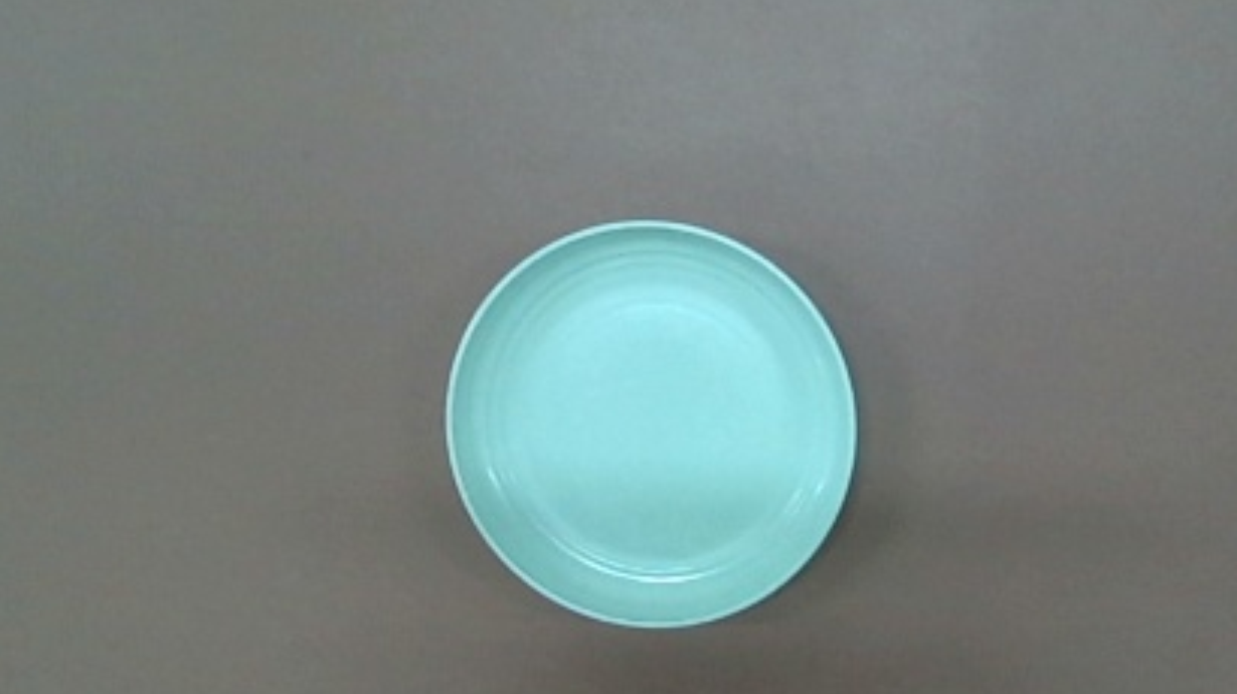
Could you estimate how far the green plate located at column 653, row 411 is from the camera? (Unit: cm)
58.3 centimetres.
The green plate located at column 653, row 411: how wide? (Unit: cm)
19.7 centimetres.
